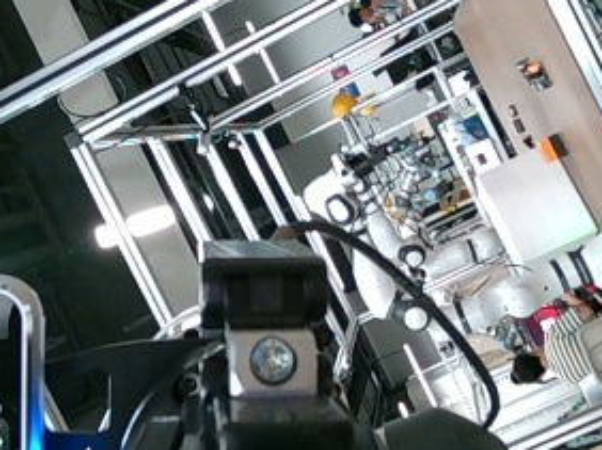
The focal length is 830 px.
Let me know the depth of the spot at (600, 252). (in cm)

261.8 cm

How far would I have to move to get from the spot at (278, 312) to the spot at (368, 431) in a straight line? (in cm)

2.9 cm

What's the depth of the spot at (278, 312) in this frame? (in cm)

15.5 cm

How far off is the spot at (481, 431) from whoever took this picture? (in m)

0.256 m

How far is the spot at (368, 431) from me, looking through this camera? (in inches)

6.2 in

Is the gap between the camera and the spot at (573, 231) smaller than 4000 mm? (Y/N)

Y

